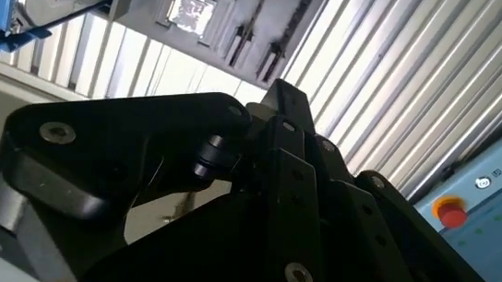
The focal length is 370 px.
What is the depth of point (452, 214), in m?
0.41
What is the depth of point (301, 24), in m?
0.35
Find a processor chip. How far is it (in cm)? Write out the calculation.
Location: (191, 9)
Edges: (172, 3), (209, 20)
Apparent size = sqrt((209 - 172)**2 + (20 - 3)**2) = 41 px
Real size ~ 3.5 cm
Depth = focal length * real size / apparent size = 370 * 3.5 / 41 = 31.6 cm
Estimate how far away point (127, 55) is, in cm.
37.3
